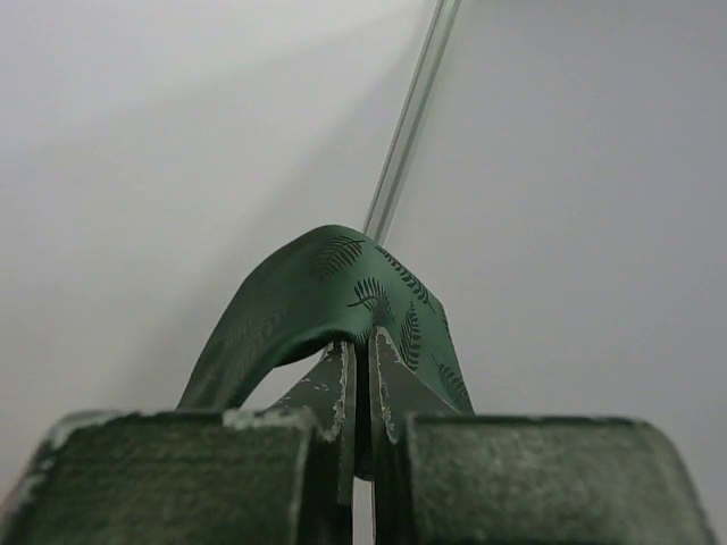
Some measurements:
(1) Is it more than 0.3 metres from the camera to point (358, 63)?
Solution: yes
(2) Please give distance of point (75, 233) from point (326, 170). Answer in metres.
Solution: Just about 0.326 metres.
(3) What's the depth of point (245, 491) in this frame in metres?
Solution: Estimated at 0.031 metres.
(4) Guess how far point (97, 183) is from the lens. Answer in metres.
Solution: Depth: 0.526 metres.
